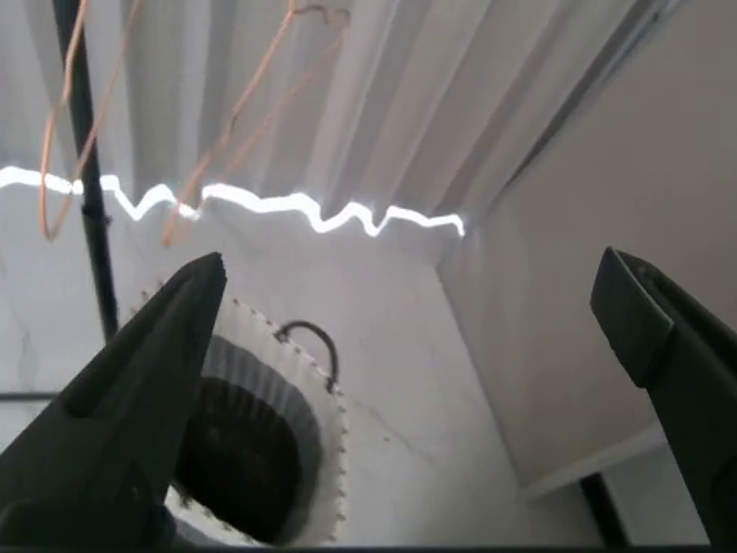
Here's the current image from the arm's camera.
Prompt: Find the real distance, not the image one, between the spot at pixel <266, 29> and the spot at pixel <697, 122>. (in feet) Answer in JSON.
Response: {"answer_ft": 3.1}

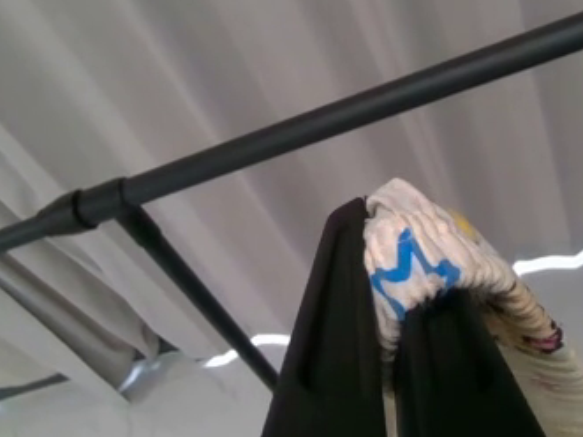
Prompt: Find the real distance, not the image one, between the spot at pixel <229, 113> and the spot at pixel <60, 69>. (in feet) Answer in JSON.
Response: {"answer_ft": 1.1}

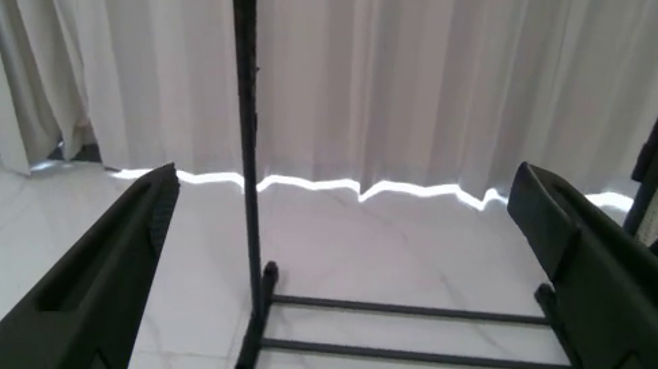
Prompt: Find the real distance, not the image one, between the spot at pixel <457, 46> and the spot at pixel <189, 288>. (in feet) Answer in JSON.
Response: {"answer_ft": 3.5}

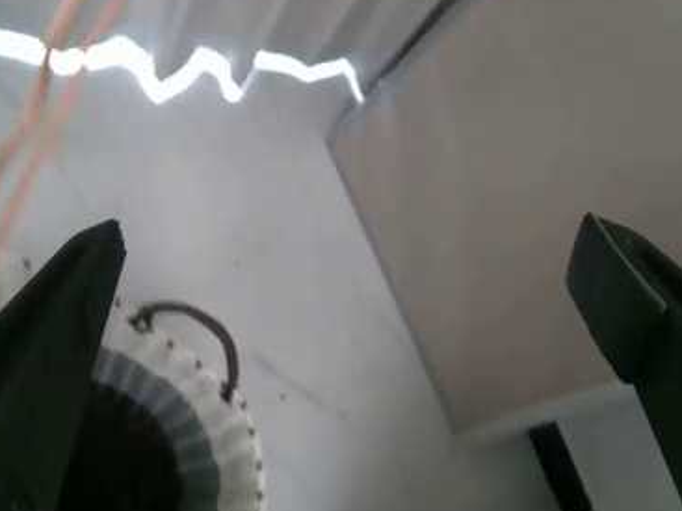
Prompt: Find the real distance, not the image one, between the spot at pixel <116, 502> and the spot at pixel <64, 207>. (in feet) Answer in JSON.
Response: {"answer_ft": 1.8}

